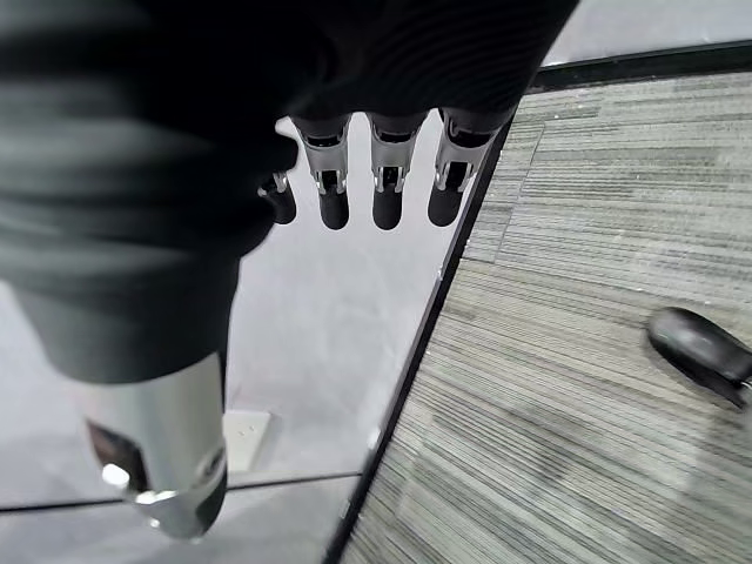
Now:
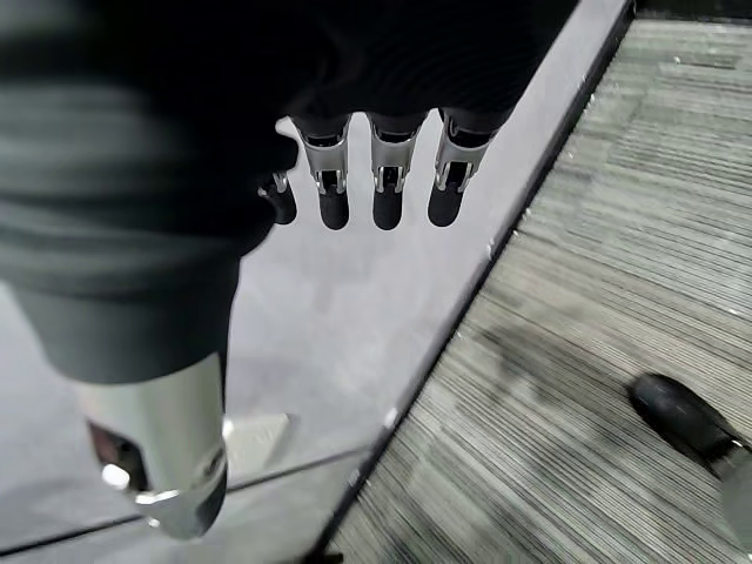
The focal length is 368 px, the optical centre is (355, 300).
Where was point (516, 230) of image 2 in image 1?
[461, 258]
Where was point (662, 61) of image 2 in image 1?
[546, 120]
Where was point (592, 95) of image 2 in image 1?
[501, 151]
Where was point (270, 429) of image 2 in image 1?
[255, 425]
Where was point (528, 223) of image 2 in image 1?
[469, 251]
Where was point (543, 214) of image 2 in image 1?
[479, 242]
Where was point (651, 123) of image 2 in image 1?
[546, 163]
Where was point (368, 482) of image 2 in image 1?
[360, 516]
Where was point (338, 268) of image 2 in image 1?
[304, 273]
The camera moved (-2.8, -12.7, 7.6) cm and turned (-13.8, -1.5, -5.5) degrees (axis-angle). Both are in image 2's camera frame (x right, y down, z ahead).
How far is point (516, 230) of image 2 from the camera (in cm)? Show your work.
In image 1: (461, 258)
Lens distortion: small
With the camera's turn undone = (461, 258) rotated by (13.8, 1.5, 5.5) degrees = (486, 175)
Disparity in y = 175 - 230 = -55 px
Pixels from centre = 175 - 300 = -125 px
Depth = (focal length · move down - pixels from centre · move ahead) / disparity = (368 · (-12.7) - (-125) · 7.6) / (-55) = (-4673.6 - (-950)) / (-55) = -3723.6 / (-55) = 67.7 cm
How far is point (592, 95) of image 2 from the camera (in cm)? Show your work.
In image 1: (501, 151)
Lens distortion: small
With the camera's turn undone = (501, 151) rotated by (13.8, 1.5, 5.5) degrees = (554, 50)
Disparity in y = 50 - 95 = -45 px
Pixels from centre = 50 - 300 = -250 px
Depth = (focal length · move down - pixels from centre · move ahead) / disparity = (368 · (-12.7) - (-250) · 7.6) / (-45) = (-4673.6 - (-1900)) / (-45) = -2773.6 / (-45) = 61.6 cm
